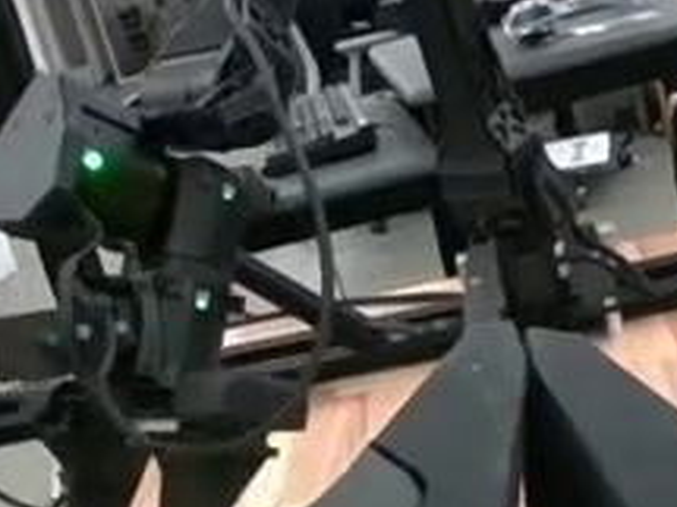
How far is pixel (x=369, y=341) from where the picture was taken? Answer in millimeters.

About 848 millimeters

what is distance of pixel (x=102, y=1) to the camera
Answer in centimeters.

About 511.8 centimeters

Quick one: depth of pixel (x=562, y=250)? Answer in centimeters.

About 81.7 centimeters

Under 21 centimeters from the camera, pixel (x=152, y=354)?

No

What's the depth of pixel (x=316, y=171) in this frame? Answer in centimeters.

About 128.9 centimeters

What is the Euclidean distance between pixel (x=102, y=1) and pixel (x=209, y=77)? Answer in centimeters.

About 485.2 centimeters

